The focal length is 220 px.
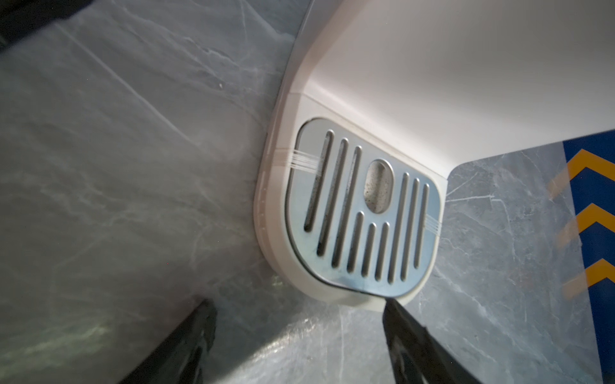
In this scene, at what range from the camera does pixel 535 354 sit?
0.727 feet

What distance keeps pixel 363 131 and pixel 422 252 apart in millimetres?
80

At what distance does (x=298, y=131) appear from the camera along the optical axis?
0.103 m

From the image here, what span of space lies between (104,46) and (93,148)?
0.135 feet

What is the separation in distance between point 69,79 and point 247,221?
0.290 ft

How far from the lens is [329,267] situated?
0.105 meters

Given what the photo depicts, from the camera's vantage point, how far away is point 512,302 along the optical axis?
0.694 feet

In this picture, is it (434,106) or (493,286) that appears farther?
(493,286)

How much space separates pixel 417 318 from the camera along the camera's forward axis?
154mm

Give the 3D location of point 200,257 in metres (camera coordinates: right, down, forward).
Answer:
(-0.046, 0.029, 0.098)

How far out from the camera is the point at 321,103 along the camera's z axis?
108 millimetres

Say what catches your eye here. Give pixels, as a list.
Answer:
- white coffee machine [432,82]

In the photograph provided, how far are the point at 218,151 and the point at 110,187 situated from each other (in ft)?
0.146

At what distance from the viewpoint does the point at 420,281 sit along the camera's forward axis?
13.2 centimetres

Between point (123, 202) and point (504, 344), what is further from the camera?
point (504, 344)

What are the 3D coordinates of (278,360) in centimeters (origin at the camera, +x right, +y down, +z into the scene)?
(-1.2, 8.2, 10.9)

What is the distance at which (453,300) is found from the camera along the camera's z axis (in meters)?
0.173
